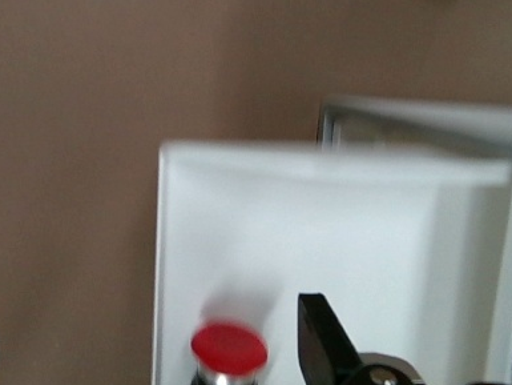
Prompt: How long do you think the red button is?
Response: ~1.4 inches

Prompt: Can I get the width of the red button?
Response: ~0.9 inches

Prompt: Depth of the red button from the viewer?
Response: ~9.9 inches

